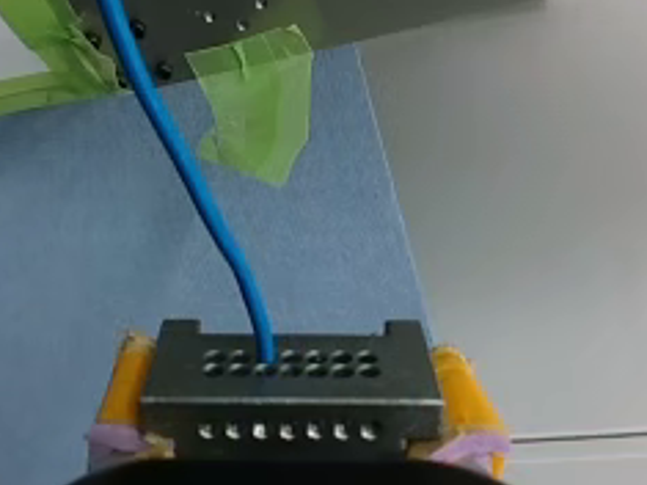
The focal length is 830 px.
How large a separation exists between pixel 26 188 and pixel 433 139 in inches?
12.73

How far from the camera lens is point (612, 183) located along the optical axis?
2.150ft

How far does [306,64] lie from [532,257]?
307 millimetres

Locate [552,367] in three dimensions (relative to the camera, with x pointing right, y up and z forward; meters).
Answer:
(0.200, -0.110, 0.737)

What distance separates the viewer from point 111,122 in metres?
0.624

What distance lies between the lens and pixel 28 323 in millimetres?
699

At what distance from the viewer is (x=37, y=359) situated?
71.3 centimetres

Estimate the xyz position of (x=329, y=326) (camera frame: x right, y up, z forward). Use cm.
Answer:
(0.5, -7.2, 71.3)

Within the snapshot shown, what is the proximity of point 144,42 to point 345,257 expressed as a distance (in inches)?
10.89

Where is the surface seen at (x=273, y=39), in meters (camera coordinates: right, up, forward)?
(-0.028, 0.112, 0.459)

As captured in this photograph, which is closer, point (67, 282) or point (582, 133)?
point (582, 133)

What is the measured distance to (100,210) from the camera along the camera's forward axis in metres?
0.657

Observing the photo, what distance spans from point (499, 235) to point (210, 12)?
1.092ft

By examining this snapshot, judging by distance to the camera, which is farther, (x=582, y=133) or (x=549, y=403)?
(x=549, y=403)

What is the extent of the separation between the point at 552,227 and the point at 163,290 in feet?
1.055

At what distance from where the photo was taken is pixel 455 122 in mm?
642

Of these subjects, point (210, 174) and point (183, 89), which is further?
point (210, 174)

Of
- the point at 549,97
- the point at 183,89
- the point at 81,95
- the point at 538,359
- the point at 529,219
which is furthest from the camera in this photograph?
the point at 538,359

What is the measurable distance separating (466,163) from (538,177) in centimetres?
5.6

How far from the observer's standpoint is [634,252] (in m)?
0.682

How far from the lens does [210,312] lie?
0.700m

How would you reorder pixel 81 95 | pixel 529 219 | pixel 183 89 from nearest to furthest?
pixel 81 95
pixel 183 89
pixel 529 219

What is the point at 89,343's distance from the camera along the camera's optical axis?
708 millimetres
